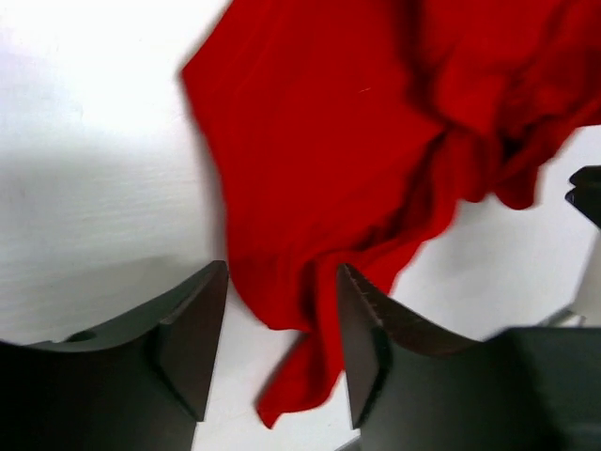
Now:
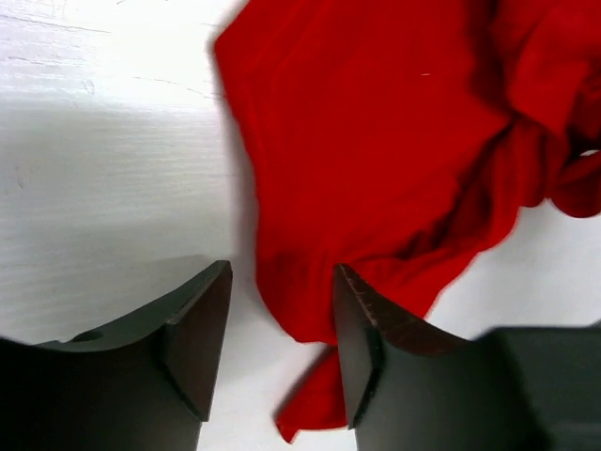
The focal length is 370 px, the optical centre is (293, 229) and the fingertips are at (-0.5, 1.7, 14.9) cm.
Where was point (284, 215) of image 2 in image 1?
[248, 215]
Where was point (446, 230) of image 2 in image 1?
[399, 224]
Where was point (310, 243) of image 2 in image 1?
[273, 239]
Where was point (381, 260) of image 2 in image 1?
[340, 253]
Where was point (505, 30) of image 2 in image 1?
[428, 52]
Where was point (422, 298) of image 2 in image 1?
[380, 282]
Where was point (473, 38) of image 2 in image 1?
[404, 59]
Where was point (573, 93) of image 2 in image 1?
[495, 101]
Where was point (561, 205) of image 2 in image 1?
[499, 197]
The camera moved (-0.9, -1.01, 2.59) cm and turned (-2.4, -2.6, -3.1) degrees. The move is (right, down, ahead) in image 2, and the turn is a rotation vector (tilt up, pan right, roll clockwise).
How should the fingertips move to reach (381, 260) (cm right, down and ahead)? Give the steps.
In image 1: (340, 253)
Lens distortion: small
Without the rotation = (340, 253) rotated by (2.4, 2.6, 3.1) degrees = (356, 241)
Parallax in x = 356 - 381 = -25 px
Pixels from centre = 356 - 293 = 63 px
Depth = (focal length * move right - pixels from centre * move ahead) / parallax = (370 * (-0.9) - 63 * 2.59) / (-25) = (-333 - 163.17) / (-25) = -496.17 / (-25) = 19.8 cm
Right of the camera = (x - centre x) * depth / focal length = (381 - 293) * 19.8 / 370 = 4.7 cm
Down from the camera = (y - centre y) * depth / focal length = (260 - 229) * 19.8 / 370 = 1.7 cm
From the fingertips = (right, down, depth) - fingertips = (4.7, 1.7, 19.8) - (-0.5, 1.7, 14.9) = (5.2, 0.0, 4.9) cm
Between the fingers? no
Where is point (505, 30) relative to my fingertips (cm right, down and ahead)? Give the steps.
In image 1: (428, 52)
Lens distortion: small
Without the rotation = (428, 52) rotated by (2.4, 2.6, 3.1) degrees = (461, 37)
Parallax in x = 461 - 505 = -44 px
Pixels from centre = 461 - 293 = 168 px
Depth = (focal length * move right - pixels from centre * move ahead) / parallax = (370 * (-0.9) - 168 * 2.59) / (-44) = (-333 - 435.12) / (-44) = -768.12 / (-44) = 17.5 cm
Right of the camera ≈ 10.2 cm
Down from the camera ≈ -9.5 cm
From the fingertips = (right, down, depth) - fingertips = (10.2, -9.5, 17.5) - (-0.5, 1.7, 14.9) = (10.7, -11.2, 2.6) cm
Between the fingers? no
